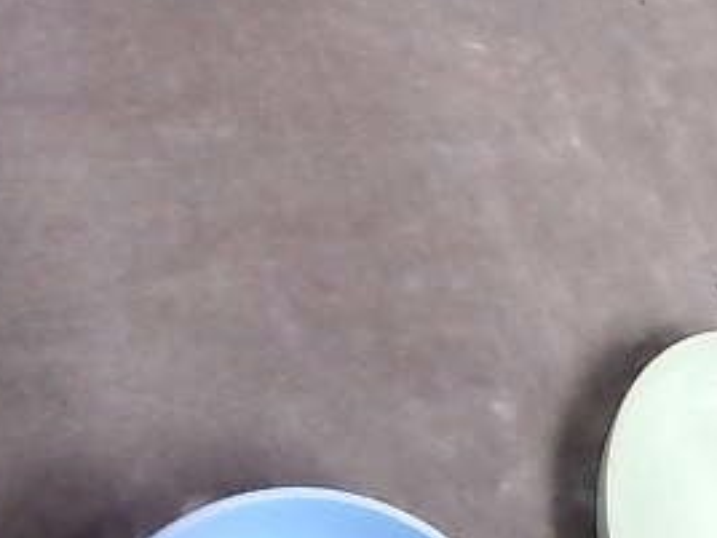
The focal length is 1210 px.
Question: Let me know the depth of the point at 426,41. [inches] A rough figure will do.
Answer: 20 inches.

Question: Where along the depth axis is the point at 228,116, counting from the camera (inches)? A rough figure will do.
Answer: 17 inches.

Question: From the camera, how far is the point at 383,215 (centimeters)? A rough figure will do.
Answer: 45 centimeters.

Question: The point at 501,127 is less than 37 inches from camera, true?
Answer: Yes.

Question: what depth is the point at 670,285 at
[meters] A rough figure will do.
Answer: 0.51 meters.

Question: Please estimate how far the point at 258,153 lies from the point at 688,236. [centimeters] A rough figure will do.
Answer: 20 centimeters.

